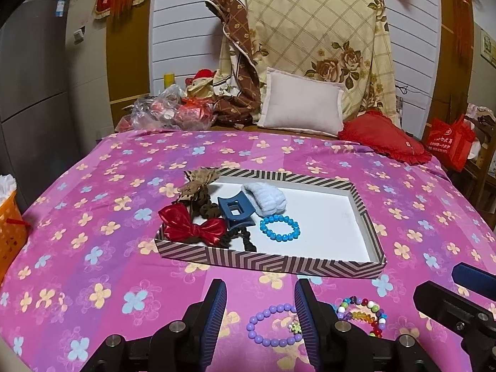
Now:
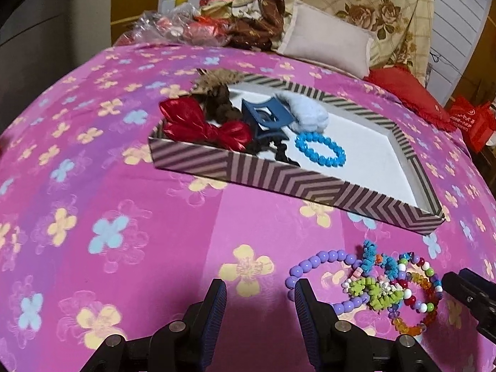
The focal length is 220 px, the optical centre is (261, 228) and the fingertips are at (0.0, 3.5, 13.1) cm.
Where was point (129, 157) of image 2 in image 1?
[143, 249]
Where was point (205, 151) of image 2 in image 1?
[192, 247]
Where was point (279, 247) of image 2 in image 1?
[243, 306]
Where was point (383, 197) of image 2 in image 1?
[318, 261]
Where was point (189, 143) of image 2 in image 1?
[180, 243]
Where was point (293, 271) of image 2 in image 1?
[251, 320]
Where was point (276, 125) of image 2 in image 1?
[241, 217]
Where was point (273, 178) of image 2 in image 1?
[237, 260]
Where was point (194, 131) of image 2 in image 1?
[184, 231]
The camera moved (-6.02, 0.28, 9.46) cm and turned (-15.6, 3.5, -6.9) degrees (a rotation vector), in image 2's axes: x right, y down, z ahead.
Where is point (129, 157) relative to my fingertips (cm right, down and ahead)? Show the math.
In image 1: (143, 249)
Lens distortion: too large to triangulate
Depth: about 20.1 cm
Right of the camera: about -14.5 cm
Down from the camera: about -7.8 cm
From the fingertips = (right, down, depth) - fingertips = (-14.5, -7.8, 20.1) - (0.0, 3.5, 13.1) = (-14.5, -11.3, 7.0) cm
Is that point where the fingertips would close? no
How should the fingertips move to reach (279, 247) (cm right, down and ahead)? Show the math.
In image 1: (243, 306)
Lens distortion: small
Without the rotation = (243, 306) rotated by (15.6, -3.5, 6.9) degrees = (225, 240)
Shift in x = 225 - 279 = -54 px
Pixels from centre = 225 - 261 = -36 px
Depth = (focal length * move right - pixels from centre * move ahead) / shift = (220 * (-6.02) - (-36) * 9.46) / (-54) = (-1324.4 - (-340.56)) / (-54) = -983.84 / (-54) = 18.2 cm
Right of the camera = (x - centre x) * depth / focal length = (279 - 261) * 18.2 / 220 = 1.5 cm
Down from the camera = (y - centre y) * depth / focal length = (247 - 228) * 18.2 / 220 = 1.6 cm
From the fingertips = (right, down, depth) - fingertips = (1.5, 1.6, 18.2) - (0.0, 3.5, 13.1) = (1.5, -1.9, 5.1) cm
Is that point where the fingertips would close? no
